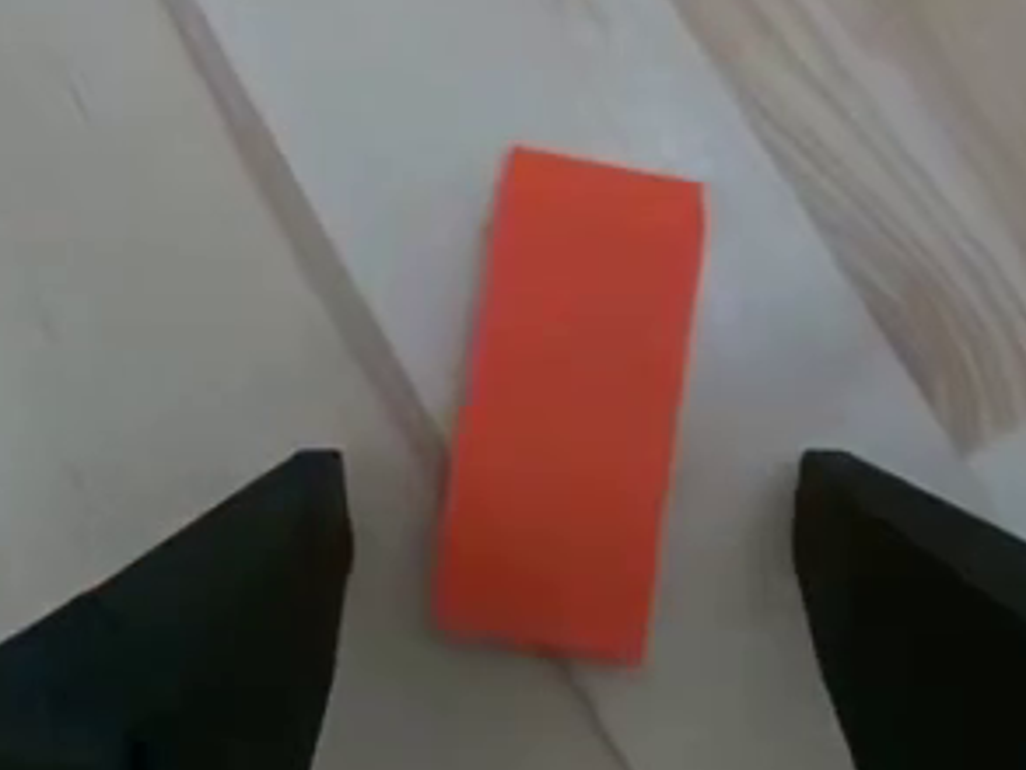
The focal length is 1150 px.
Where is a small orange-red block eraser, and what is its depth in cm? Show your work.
Position in the image: (565, 442)
Edge pixels: (534, 647), (604, 165)
Size in pixels = √((604 - 534)² + (647 - 165)²) = 487 px
Physical size ≈ 4.4 cm
Depth = focal length · physical size / size in pixels = 1150 · 4.4 / 487 = 10.4 cm
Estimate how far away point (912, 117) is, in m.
0.112
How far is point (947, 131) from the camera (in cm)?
11.2
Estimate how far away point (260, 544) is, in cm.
8.3
